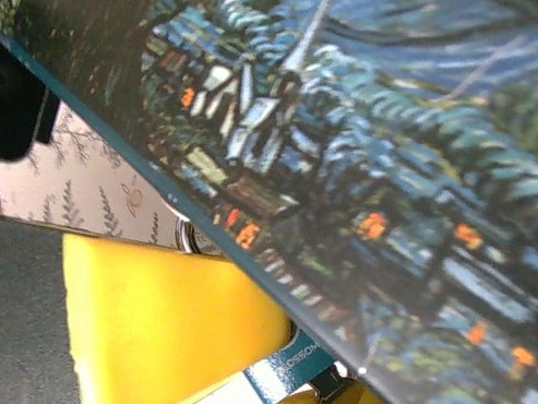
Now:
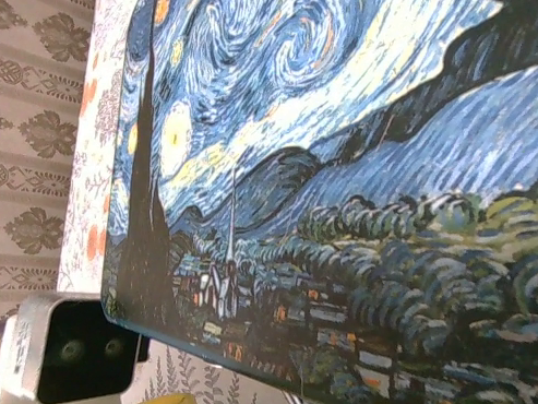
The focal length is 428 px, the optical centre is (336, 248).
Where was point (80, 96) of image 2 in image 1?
out of view
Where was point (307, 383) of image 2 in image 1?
moved
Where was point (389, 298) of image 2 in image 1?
moved
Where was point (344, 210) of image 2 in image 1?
moved
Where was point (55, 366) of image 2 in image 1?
out of view
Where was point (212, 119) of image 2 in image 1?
out of view
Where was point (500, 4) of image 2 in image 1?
out of view
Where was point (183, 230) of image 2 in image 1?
out of view
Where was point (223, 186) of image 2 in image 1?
out of view
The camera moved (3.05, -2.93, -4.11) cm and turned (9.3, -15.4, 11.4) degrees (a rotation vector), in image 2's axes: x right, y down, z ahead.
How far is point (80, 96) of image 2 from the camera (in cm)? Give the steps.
Match in image 1: out of view, so can't triangulate
Depth ~ 63.4 cm
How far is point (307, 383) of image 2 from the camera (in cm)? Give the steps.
Match in image 1: it moved, so can't triangulate
Depth ~ 7.7 cm
